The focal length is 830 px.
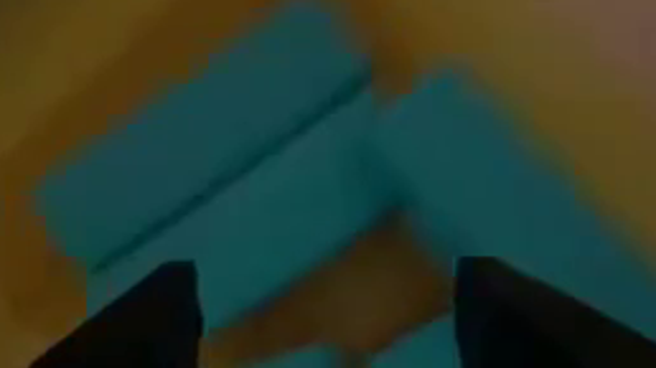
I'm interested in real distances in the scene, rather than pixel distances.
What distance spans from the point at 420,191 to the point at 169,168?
5.2cm

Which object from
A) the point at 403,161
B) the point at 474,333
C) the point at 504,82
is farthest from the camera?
the point at 504,82

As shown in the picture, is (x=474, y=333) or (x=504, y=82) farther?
(x=504, y=82)

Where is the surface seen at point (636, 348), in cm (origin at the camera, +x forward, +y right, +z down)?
(8.0, 2.8, 1.5)

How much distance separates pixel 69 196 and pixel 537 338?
0.115m

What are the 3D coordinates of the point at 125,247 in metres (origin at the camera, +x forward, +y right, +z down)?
(0.168, -0.042, 0.013)

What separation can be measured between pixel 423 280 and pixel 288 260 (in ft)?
0.103

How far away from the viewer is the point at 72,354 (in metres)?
0.075

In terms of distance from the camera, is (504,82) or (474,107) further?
(504,82)

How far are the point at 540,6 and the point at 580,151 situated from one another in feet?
0.108

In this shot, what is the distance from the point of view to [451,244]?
0.509ft

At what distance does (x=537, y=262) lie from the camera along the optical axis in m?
0.148

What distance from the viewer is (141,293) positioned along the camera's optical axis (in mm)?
92

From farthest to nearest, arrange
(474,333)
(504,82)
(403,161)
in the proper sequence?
(504,82) → (403,161) → (474,333)

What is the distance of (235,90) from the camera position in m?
0.169

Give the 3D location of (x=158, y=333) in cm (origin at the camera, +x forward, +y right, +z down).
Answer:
(8.0, -1.7, 1.5)

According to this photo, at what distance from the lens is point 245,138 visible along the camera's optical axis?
0.550ft

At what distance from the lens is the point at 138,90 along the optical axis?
0.610ft

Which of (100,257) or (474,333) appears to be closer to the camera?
(474,333)

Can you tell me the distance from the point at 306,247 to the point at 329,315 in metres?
0.020

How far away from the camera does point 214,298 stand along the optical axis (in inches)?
6.61

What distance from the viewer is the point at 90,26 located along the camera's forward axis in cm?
18.5

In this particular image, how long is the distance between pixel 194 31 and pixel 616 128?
0.311 ft
